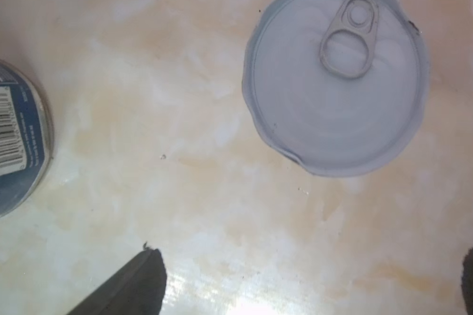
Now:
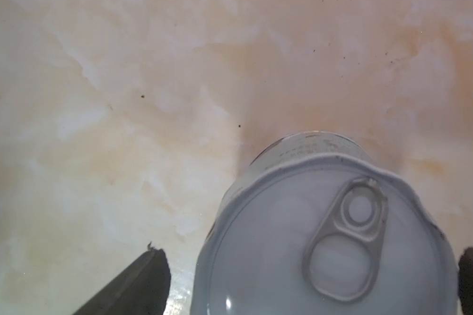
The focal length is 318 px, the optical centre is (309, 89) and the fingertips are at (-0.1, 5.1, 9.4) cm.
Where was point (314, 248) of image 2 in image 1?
[327, 42]
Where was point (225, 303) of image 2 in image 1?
[266, 83]
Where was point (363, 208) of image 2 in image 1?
[361, 13]
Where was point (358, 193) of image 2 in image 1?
[357, 4]
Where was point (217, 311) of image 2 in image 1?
[260, 90]
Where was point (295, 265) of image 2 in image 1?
[314, 53]
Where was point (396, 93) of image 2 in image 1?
out of view
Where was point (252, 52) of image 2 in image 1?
out of view
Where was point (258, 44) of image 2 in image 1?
out of view
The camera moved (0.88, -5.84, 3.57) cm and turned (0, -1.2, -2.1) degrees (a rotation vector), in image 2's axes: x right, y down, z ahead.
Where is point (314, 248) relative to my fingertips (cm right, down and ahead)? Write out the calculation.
Same point in image 1: (327, 42)
Lens distortion: small
Without the rotation = (327, 42) rotated by (0, 1.2, 2.1) degrees = (335, 43)
Disparity in y = 43 - 248 = -205 px
Pixels from centre = 43 - 89 = -46 px
Depth = (focal length * move down - pixels from centre * move ahead) / disparity = (318 * (-5.84) - (-46) * 3.57) / (-205) = (-1857.12 - (-164.22)) / (-205) = -1692.9 / (-205) = 8.3 cm
Right of the camera ~ 0.1 cm
Down from the camera ~ 3.9 cm
Offset = (right, down, depth) - fingertips = (0.1, 3.9, 8.3) - (-0.1, 5.1, 9.4) = (0.2, -1.2, -1.1) cm
If I closed now, would that point be between the fingertips? maybe
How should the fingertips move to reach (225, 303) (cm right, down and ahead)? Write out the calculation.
Same point in image 1: (266, 83)
Lens distortion: small
Without the rotation = (266, 83) rotated by (0, 1.2, 2.1) degrees = (273, 82)
Disparity in y = 82 - 303 = -221 px
Pixels from centre = 82 - 89 = -7 px
Depth = (focal length * move down - pixels from centre * move ahead) / disparity = (318 * (-5.84) - (-7) * 3.57) / (-221) = (-1857.12 - (-24.99)) / (-221) = -1832.13 / (-221) = 8.3 cm
Right of the camera ~ -2.2 cm
Down from the camera ~ 5.3 cm
Offset = (right, down, depth) - fingertips = (-2.2, 5.3, 8.3) - (-0.1, 5.1, 9.4) = (-2.1, 0.2, -1.1) cm
If I closed now, would that point be between the fingertips? maybe
